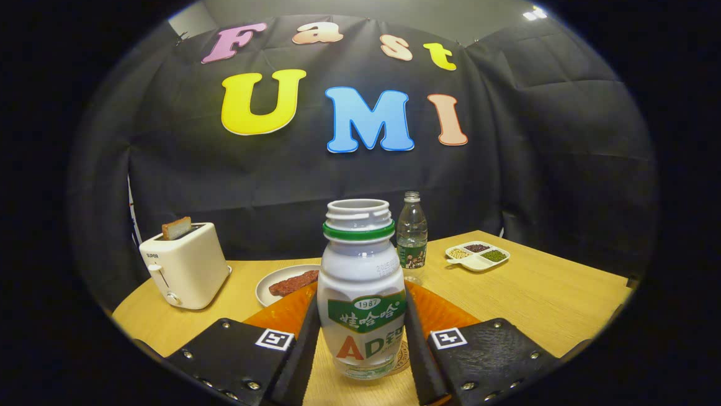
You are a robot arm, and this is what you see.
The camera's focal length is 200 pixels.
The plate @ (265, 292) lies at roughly 0.293 m from the camera.
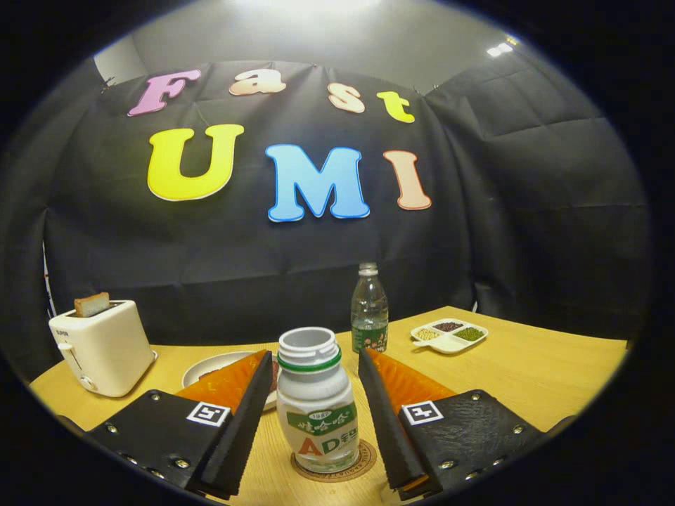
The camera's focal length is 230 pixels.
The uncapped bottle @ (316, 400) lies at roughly 0.099 m from the camera.
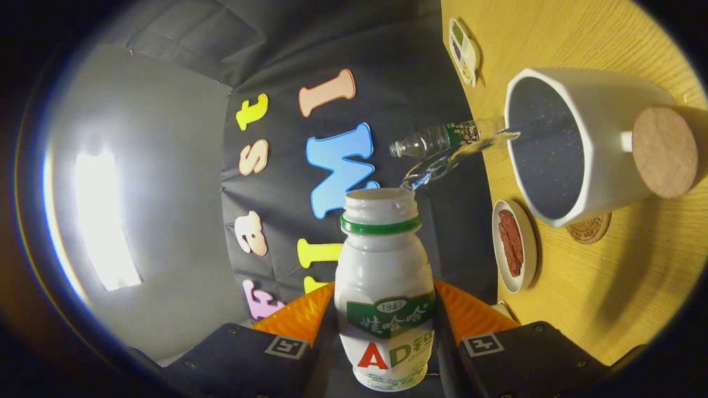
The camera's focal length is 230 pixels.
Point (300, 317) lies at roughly 0.098 m from the camera.
